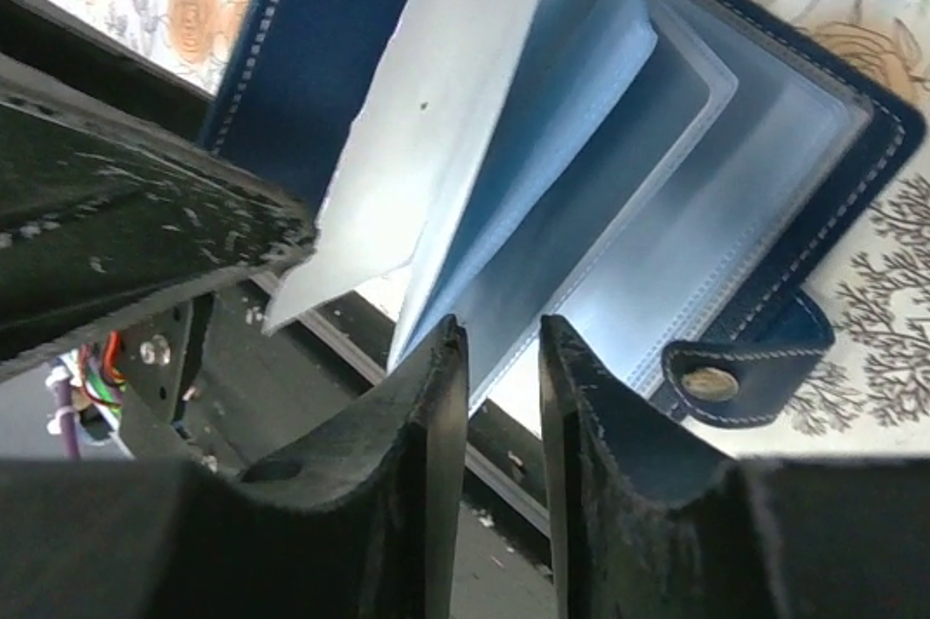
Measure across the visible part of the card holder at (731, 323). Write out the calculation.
True size ≈ 11.9 cm
Edge pixels: (252, 12), (800, 283)
Size in the image = √((800 − 252)² + (283 − 12)²) = 611 px
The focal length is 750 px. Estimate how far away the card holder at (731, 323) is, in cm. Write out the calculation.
Depth = focal length × true size ÷ size in the image = 750 × 11.9 ÷ 611 = 14.6 cm
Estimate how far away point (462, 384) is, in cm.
13.6
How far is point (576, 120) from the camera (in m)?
0.122
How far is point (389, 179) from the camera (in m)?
0.157
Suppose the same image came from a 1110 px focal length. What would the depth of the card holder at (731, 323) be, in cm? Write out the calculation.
Depth = focal length × true size ÷ size in the image = 1110 × 11.9 ÷ 611 = 21.6 cm
